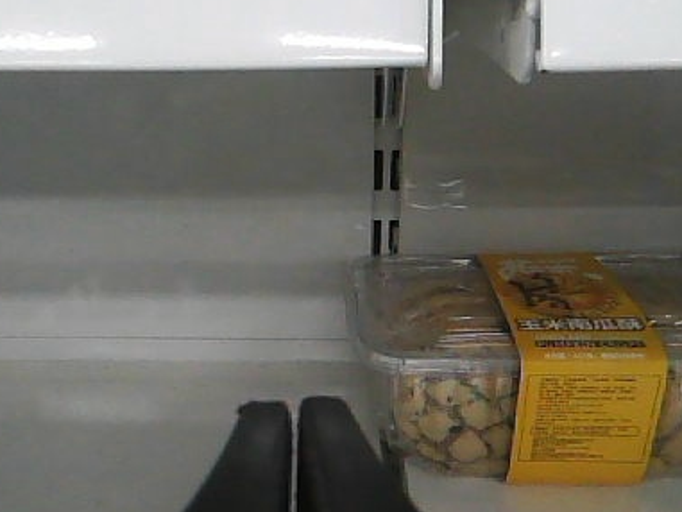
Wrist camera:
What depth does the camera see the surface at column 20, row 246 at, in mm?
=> About 617mm
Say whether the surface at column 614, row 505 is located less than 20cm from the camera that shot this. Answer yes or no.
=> No
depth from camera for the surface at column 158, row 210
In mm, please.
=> About 606mm
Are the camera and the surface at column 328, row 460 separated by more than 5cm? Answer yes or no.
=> Yes
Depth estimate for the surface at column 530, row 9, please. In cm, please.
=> About 19.9cm
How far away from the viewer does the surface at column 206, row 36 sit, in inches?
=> About 8.4in
